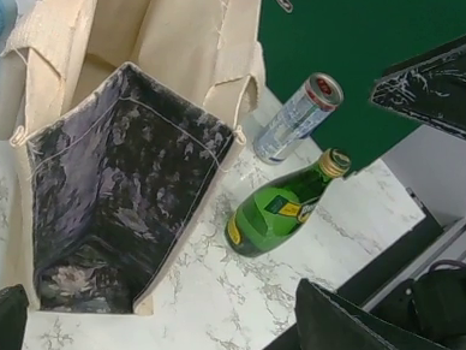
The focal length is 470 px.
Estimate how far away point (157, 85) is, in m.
0.252
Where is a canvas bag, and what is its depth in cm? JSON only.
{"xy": [169, 10], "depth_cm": 41.2}
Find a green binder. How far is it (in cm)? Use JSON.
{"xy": [347, 12], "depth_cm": 59.8}
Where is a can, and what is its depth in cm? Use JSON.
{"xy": [318, 96], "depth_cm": 56.7}
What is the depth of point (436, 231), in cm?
75.3
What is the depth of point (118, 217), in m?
0.388
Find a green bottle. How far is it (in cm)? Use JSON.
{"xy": [279, 208], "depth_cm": 50.3}
